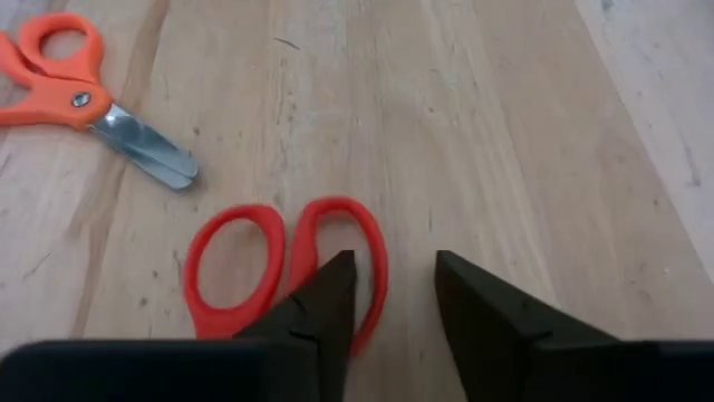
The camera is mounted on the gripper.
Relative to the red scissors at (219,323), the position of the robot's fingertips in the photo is higher.
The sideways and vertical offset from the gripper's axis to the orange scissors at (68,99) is 108 mm to the left and 46 mm up.
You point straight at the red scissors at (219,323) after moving 45 mm to the left and 4 mm down.
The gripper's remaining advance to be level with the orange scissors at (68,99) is 28 mm.
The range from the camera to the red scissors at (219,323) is 89 mm.
